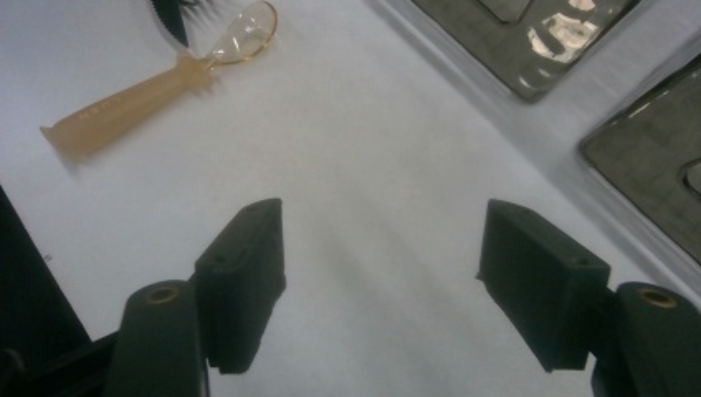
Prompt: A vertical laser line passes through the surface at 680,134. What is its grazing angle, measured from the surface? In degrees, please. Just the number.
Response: 3

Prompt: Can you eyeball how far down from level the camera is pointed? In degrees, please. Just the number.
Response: 72

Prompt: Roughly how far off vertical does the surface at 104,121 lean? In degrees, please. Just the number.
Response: 32

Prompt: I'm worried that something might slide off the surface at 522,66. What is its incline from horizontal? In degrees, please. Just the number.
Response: 88

